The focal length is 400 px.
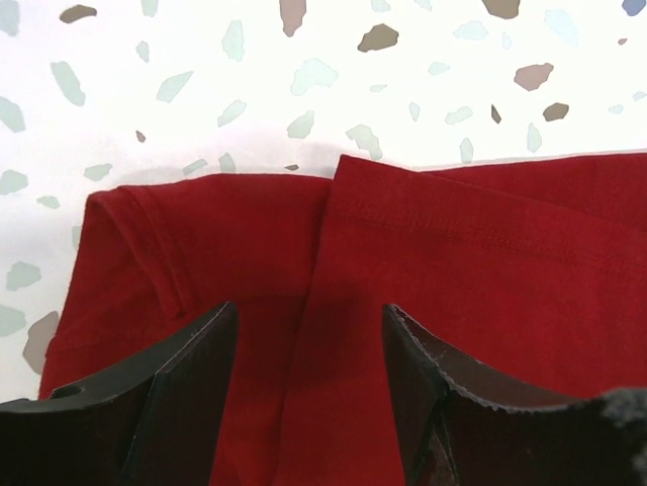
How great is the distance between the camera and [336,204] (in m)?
0.158

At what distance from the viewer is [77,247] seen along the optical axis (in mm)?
163

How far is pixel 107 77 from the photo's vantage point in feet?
0.529

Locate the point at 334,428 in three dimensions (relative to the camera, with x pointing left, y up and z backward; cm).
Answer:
(-0.2, -8.0, -17.2)

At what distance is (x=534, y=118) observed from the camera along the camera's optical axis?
7.37 inches

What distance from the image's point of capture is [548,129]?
18.8 centimetres

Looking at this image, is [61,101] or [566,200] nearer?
[61,101]

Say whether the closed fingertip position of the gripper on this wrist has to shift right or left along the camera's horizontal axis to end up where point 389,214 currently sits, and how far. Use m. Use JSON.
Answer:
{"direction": "right", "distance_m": 0.033}

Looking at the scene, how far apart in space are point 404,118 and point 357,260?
0.226 feet

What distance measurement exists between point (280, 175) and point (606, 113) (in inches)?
6.43

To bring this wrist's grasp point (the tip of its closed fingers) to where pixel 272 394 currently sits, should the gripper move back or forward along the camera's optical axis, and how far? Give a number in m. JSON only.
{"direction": "forward", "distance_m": 0.020}

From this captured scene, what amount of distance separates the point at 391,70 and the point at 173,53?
0.310ft

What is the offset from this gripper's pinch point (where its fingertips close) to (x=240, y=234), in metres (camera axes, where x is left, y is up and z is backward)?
(0.027, 0.029, -0.004)

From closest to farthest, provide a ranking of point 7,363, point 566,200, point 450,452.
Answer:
1. point 450,452
2. point 7,363
3. point 566,200

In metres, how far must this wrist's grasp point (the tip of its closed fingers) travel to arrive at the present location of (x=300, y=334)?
0.023

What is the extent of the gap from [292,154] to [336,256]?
0.049m

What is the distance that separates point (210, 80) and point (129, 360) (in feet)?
0.405

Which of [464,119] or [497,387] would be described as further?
[464,119]

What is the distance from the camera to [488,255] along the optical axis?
0.177 metres

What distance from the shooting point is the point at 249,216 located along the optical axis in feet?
0.504

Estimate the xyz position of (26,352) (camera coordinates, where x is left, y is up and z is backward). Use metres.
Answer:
(0.127, -0.044, -0.163)

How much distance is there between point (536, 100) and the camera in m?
0.187

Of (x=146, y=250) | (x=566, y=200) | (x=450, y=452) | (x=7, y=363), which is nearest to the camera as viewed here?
(x=450, y=452)

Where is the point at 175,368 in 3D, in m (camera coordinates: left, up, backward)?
(0.034, -0.027, -0.086)

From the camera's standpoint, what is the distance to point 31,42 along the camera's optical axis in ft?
0.514

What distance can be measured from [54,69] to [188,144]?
0.060 meters
